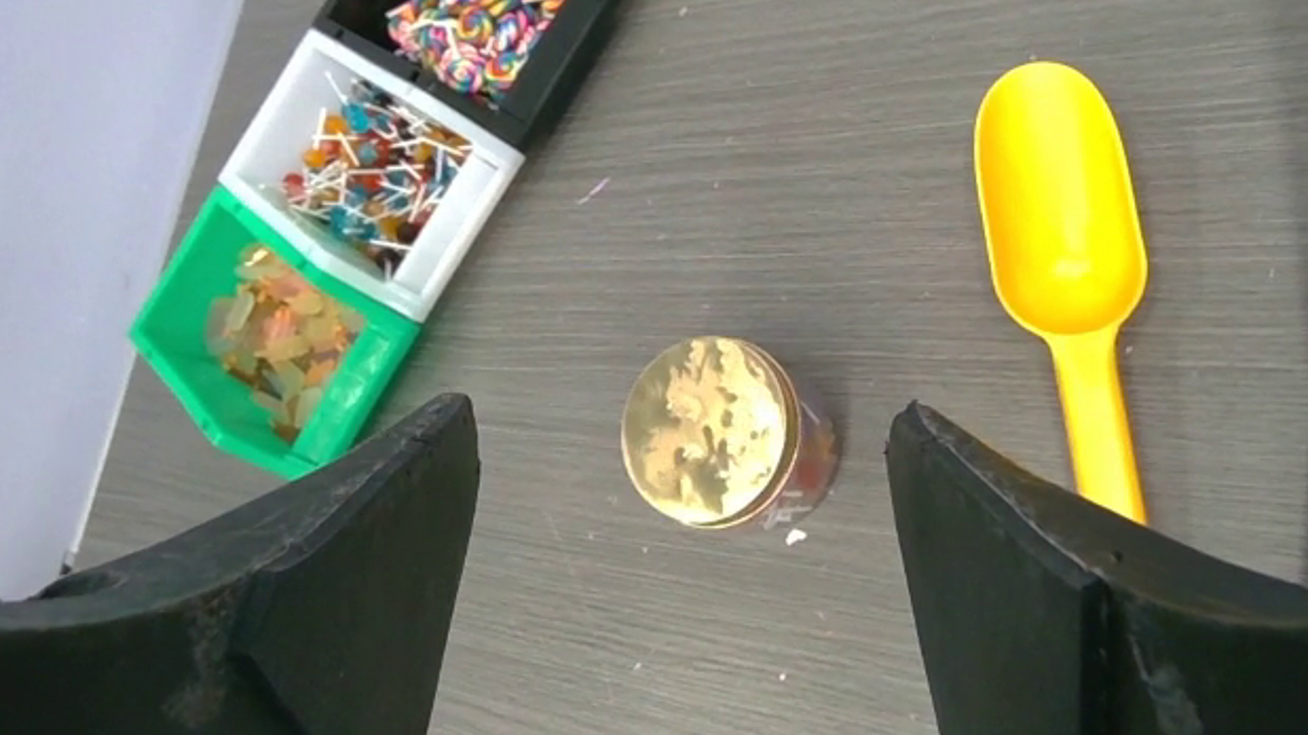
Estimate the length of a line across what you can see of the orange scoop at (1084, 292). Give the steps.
Actual span ≈ 5.4 cm
Opposite edges: (1004, 307), (1145, 282)
Span in the image = √((1145 − 1004)² + (307 − 282)²) = 143 px
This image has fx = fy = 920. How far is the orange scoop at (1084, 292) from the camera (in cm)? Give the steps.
Distance = focal length × actual span ÷ span in the image = 920 × 5.4 ÷ 143 = 34.7 cm
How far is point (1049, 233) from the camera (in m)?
0.367
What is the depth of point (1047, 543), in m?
0.086
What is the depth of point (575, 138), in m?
0.572
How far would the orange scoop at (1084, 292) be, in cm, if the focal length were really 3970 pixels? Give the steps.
Distance = focal length × actual span ÷ span in the image = 3970 × 5.4 ÷ 143 = 149.9 cm
